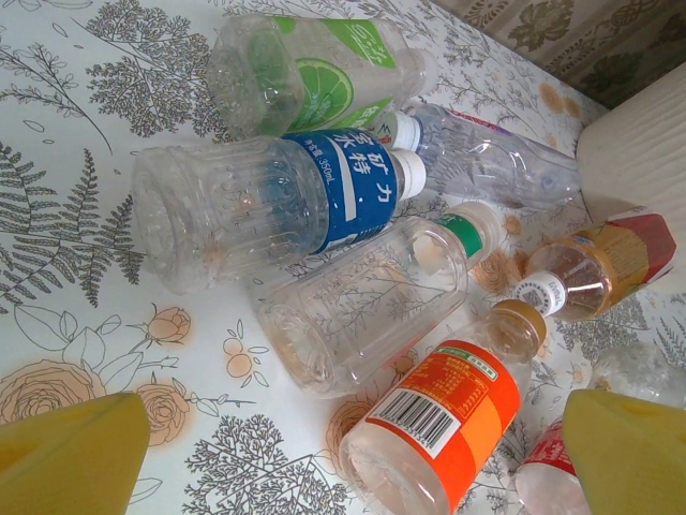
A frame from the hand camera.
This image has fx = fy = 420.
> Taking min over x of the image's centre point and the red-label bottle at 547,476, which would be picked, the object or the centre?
The centre
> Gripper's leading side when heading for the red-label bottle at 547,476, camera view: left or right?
Right
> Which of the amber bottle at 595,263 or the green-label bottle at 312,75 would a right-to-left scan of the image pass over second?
The green-label bottle
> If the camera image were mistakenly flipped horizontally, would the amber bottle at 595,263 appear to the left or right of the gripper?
Left
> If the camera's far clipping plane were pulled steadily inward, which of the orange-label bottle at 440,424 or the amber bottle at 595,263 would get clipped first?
The amber bottle
